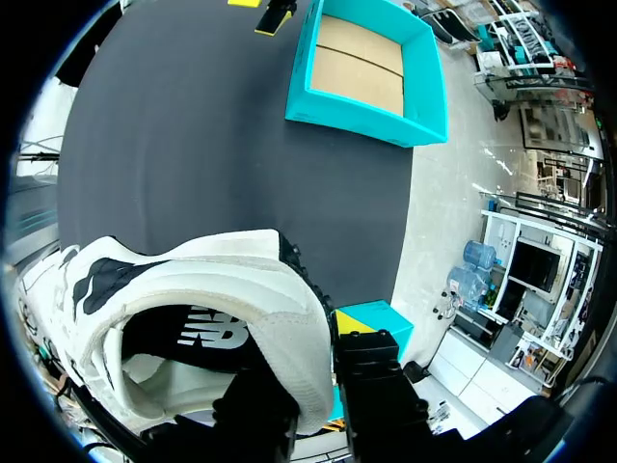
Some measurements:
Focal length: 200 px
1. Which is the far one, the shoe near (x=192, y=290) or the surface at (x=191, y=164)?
surface at (x=191, y=164)
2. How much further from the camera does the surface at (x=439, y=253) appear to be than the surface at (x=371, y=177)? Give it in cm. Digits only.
130.5
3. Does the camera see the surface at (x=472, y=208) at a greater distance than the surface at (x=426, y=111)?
yes
